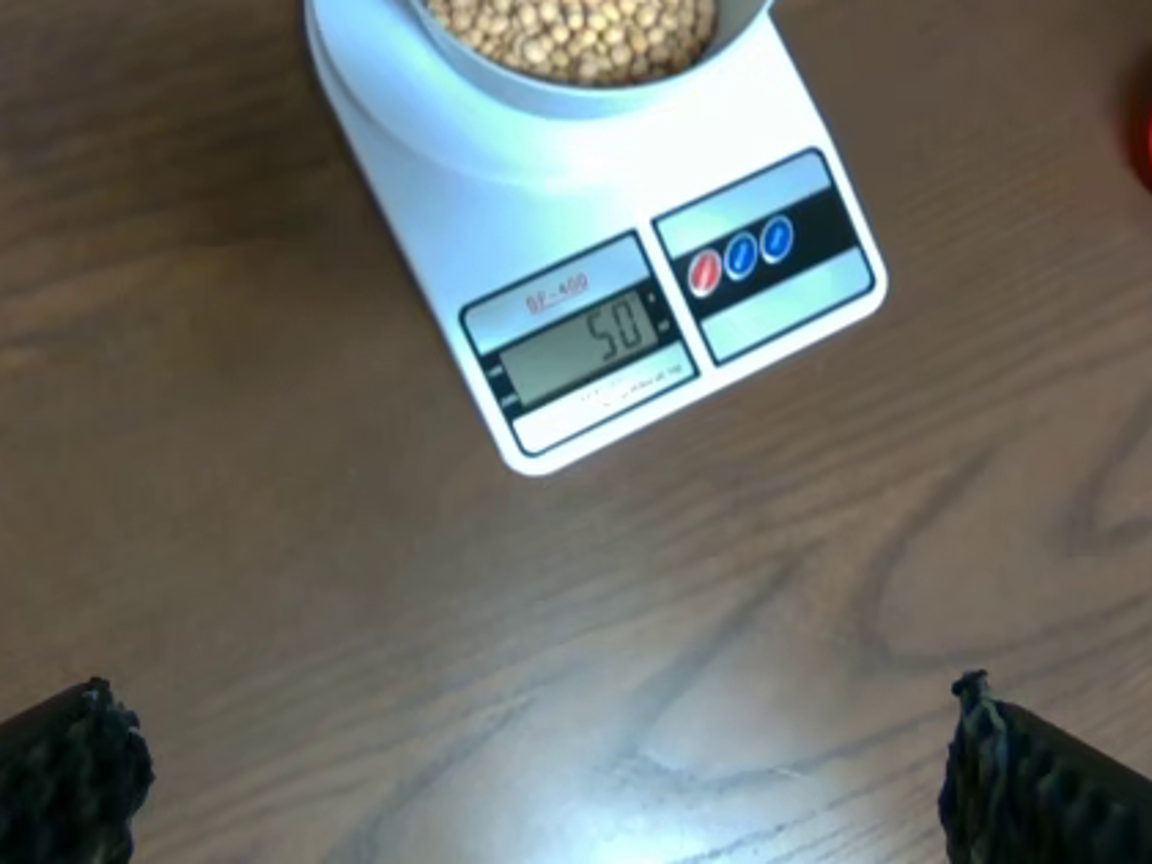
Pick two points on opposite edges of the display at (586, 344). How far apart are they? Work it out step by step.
True span ≈ 5.2 cm
Opposite edges: (512, 379), (649, 315)
Span in the image = √((649 − 512)² + (379 − 315)²) = 151 px
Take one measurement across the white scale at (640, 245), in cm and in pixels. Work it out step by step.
True span ≈ 15.0 cm
Opposite edges: (393, 227), (778, 39)
Span in the image = √((778 − 393)² + (227 − 39)²) = 428 px
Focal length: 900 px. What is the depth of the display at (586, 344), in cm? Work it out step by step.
Distance = focal length × true span / span in the image = 900 × 5.2 / 151 = 31.0 cm
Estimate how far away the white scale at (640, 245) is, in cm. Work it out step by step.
Distance = focal length × true span / span in the image = 900 × 15.0 / 428 = 31.5 cm
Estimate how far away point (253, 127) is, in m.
0.312
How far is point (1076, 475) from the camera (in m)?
0.339
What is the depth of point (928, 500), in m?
0.331
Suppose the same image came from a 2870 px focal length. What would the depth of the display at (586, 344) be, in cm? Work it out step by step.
Distance = focal length × true span / span in the image = 2870 × 5.2 / 151 = 98.8 cm
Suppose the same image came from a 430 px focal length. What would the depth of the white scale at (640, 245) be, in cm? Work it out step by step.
Distance = focal length × true span / span in the image = 430 × 15.0 / 428 = 15.1 cm
